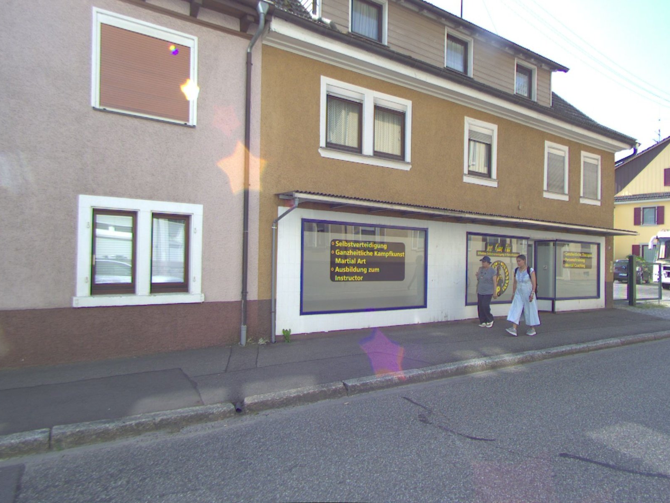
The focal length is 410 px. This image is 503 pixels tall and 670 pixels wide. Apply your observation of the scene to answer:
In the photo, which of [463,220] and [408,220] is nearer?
[408,220]

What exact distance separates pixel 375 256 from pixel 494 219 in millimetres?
3772

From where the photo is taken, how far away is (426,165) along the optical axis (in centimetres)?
939

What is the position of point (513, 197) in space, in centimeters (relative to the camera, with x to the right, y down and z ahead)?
(477, -139, 1112)

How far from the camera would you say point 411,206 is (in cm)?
793

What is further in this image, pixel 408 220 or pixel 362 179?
pixel 408 220

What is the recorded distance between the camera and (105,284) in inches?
240

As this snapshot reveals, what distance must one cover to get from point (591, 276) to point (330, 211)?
10292 millimetres

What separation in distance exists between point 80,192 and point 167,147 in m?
1.38

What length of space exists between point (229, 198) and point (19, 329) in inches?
134

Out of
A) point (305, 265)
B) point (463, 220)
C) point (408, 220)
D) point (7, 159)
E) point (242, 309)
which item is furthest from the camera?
point (463, 220)

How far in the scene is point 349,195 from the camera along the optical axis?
25.0ft

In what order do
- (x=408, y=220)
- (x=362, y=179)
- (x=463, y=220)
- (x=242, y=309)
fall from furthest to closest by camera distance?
(x=463, y=220) > (x=408, y=220) > (x=362, y=179) > (x=242, y=309)

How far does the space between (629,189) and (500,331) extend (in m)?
30.3

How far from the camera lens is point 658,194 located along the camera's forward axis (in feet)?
99.6

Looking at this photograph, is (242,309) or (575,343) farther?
(575,343)

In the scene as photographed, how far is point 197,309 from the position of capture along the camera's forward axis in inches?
260

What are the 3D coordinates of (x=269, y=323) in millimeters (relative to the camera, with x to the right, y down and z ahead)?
(-1150, 1213, 7225)

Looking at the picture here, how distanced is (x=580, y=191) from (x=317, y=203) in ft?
31.3

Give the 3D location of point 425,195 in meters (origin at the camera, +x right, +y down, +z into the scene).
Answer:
(2.05, -1.21, 9.36)

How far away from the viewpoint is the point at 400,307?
29.3 feet

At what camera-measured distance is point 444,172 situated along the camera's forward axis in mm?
9702

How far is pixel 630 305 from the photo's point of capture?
45.6 ft
